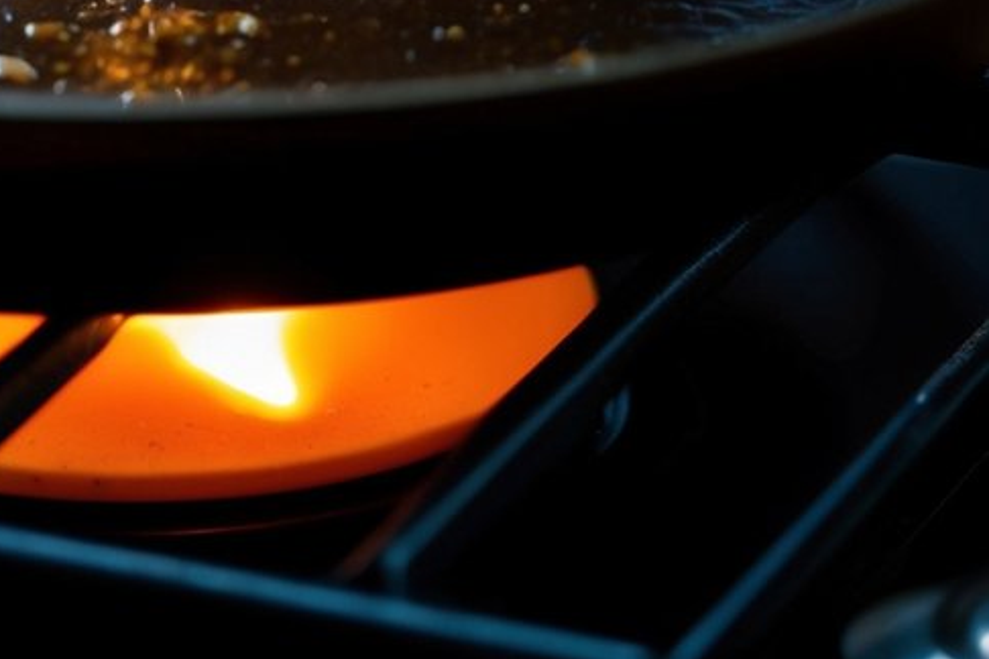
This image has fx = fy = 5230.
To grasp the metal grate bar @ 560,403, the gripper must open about 11 mm.
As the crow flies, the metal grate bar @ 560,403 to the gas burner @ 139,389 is 89 mm.
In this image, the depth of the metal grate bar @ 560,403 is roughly 690 mm.
